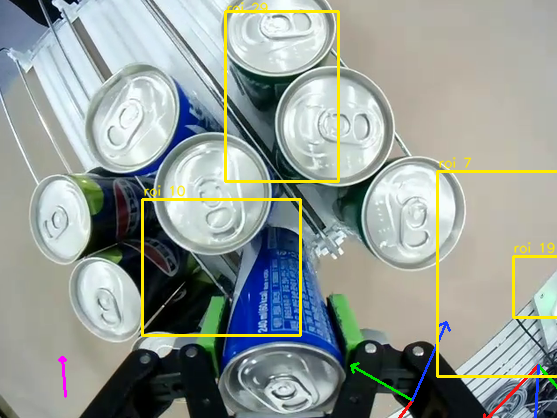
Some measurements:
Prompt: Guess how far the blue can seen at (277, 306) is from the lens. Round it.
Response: roughly 0.12 metres

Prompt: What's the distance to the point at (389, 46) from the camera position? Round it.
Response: roughly 0.26 metres

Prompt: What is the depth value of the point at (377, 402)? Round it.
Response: roughly 0.30 metres

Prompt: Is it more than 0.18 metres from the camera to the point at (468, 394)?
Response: no

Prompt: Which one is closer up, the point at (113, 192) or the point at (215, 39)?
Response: the point at (113, 192)

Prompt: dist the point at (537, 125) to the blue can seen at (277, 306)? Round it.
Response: roughly 0.35 metres

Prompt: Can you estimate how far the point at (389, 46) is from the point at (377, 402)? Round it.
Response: roughly 0.37 metres

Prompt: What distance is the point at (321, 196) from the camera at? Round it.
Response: roughly 0.27 metres

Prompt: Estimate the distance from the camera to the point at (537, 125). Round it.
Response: roughly 0.26 metres

